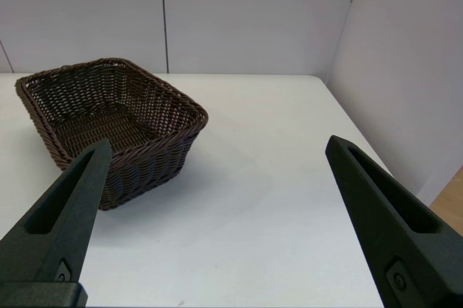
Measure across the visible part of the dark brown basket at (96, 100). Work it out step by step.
Actual span ≈ 20.3 cm
Edge pixels: (50, 153), (173, 87)
Span in the image = √((173 - 50)² + (153 - 87)²) = 140 px
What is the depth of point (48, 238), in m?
0.072
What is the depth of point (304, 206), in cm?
38.3
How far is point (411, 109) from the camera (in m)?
0.442
